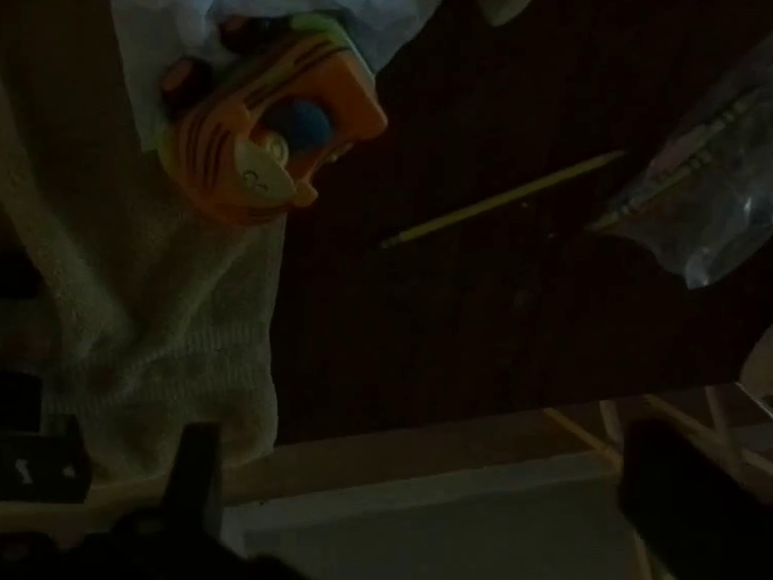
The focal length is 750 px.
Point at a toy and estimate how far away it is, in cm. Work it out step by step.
Position in the image: (264, 126)
Endpoints: (178, 185), (352, 43)
Size in pixels = sqrt((352 - 178)^2 + (185 - 43)^2) = 225 px
True size ≈ 11.1 cm
Depth = focal length * true size / size in pixels = 750 * 11.1 / 225 = 37.0 cm
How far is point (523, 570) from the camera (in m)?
1.91
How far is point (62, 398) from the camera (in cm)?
53.2
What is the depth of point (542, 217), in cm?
52.1
